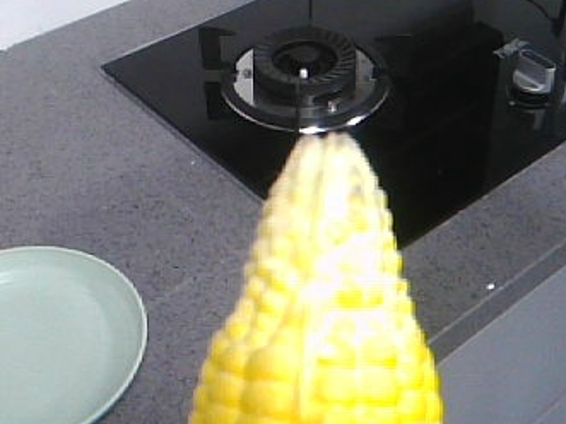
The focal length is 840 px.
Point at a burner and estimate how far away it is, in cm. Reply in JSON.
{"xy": [303, 79], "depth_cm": 83.4}
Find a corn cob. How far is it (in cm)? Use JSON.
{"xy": [318, 378], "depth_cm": 11.3}
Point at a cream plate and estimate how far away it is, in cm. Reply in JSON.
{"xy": [14, 347], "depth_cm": 64.4}
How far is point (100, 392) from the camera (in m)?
0.613
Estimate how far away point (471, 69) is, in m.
0.903
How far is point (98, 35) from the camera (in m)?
0.953
